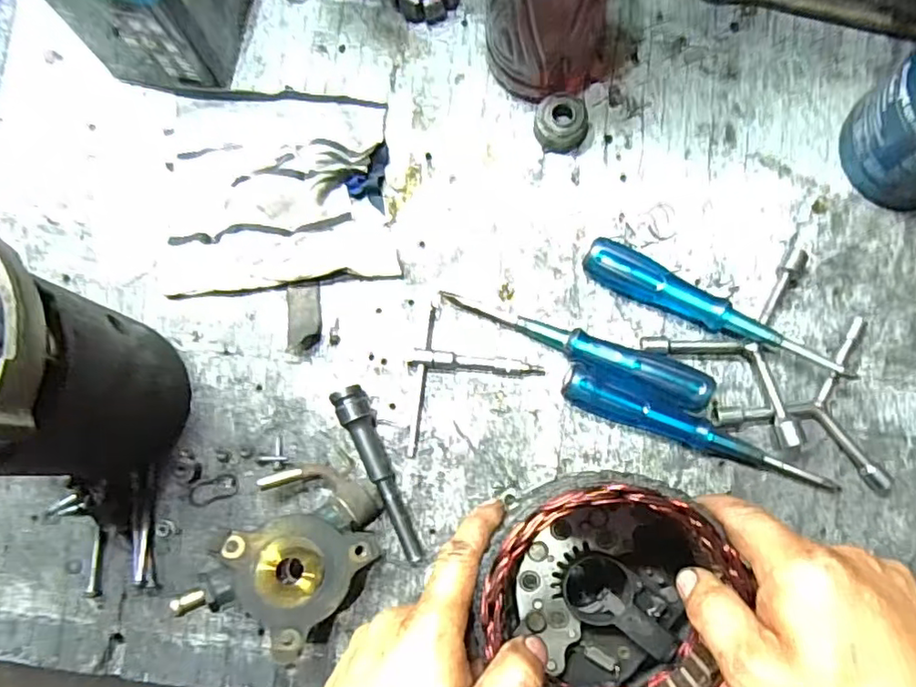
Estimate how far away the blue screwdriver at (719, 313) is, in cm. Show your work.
Edges: (588, 249), (841, 377)
Real size across the line of sight ≈ 19.8 cm
Size in pixels = √((841 - 588)² + (377 - 249)²) = 284 px
Focal length ≈ 600 px
Depth = focal length · real size / size in pixels = 600 · 19.8 / 284 = 41.8 cm
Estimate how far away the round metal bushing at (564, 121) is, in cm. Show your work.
Edges: (561, 94), (561, 155)
Real size across the line of sight ≈ 4.4 cm
Size in pixels = 155 - 94 = 61 px
Depth = focal length · real size / size in pixels = 600 · 4.4 / 61 = 43.3 cm
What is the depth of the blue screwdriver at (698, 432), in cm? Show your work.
Edges: (566, 376), (838, 491)
Real size across the line of sight ≈ 20.4 cm
Size in pixels = √((838 - 566)² + (491 - 376)²) = 295 px
Depth = focal length · real size / size in pixels = 600 · 20.4 / 295 = 41.5 cm
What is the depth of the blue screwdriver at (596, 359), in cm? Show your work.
Edges: (439, 295), (714, 398)
Real size across the line of sight ≈ 20.5 cm
Size in pixels = √((714 - 439)² + (398 - 295)²) = 294 px
Depth = focal length · real size / size in pixels = 600 · 20.5 / 294 = 41.8 cm
